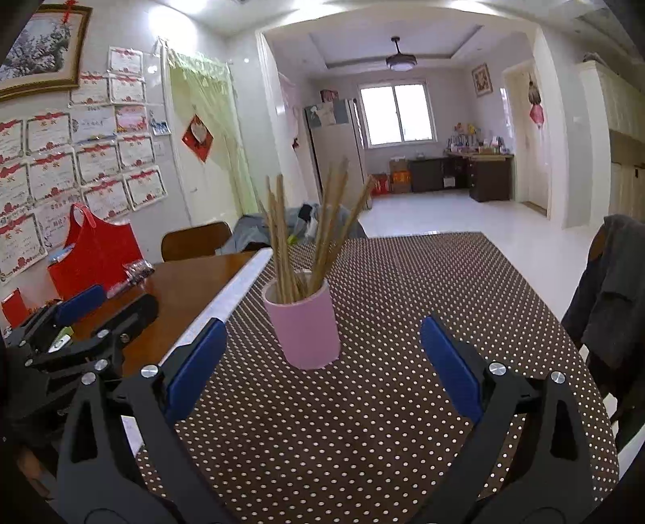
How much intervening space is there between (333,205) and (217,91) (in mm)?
2260

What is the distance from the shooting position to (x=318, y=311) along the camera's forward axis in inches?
10.46

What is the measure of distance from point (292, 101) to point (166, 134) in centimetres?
188.0

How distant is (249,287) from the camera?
51.9cm

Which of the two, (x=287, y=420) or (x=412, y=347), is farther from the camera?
(x=412, y=347)

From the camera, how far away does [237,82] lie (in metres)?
1.939

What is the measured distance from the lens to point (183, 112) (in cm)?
140.9

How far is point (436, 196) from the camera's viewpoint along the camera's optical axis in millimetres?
3464

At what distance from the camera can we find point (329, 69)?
10.605ft

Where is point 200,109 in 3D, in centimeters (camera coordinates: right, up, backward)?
(-98.6, 113.7, -159.1)

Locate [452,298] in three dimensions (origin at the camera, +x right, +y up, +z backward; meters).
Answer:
(0.209, -0.075, -0.359)

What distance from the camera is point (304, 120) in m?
3.123

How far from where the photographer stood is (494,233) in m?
1.930

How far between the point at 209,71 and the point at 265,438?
8.012 ft

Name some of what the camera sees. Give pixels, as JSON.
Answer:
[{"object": "wall certificates", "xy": [97, 161]}]

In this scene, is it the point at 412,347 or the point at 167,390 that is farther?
the point at 412,347

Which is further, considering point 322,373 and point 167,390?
point 322,373

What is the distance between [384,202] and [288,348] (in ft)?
11.827
